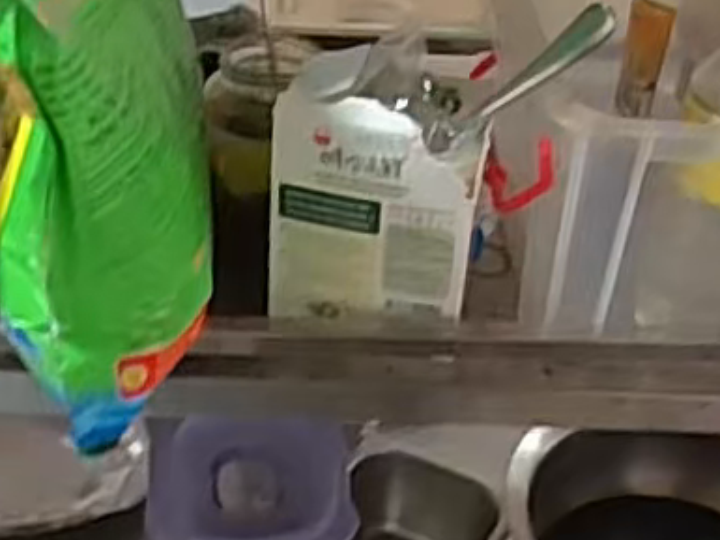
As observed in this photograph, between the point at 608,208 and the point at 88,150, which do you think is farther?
the point at 608,208

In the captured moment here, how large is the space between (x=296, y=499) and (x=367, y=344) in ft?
0.644

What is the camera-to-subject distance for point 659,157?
617mm

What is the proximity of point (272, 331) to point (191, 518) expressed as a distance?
21.3 cm

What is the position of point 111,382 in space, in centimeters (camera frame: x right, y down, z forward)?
(-12.3, 5.6, 57.9)

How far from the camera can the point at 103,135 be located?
512 mm

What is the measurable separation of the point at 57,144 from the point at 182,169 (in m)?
0.102

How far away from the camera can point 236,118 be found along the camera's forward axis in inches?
27.72

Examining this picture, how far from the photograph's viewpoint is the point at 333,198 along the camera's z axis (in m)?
0.613

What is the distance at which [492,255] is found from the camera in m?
0.739

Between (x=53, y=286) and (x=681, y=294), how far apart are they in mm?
346

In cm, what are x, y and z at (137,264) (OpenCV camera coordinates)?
(-10.5, -0.3, 55.2)

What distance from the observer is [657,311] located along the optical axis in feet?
2.234

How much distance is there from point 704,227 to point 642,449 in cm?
42.2

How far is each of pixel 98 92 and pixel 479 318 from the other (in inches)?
12.09

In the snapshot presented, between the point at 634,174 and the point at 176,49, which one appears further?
the point at 176,49

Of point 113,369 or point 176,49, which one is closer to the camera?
point 113,369

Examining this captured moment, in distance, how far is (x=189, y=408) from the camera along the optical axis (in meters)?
0.828

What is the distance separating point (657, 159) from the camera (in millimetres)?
616

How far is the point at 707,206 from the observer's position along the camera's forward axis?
62.3cm

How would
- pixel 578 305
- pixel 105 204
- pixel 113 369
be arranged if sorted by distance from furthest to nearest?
pixel 578 305, pixel 113 369, pixel 105 204

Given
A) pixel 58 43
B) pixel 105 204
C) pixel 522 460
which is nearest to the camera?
pixel 58 43

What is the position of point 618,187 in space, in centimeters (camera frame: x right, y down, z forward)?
(12.8, -4.1, 59.5)
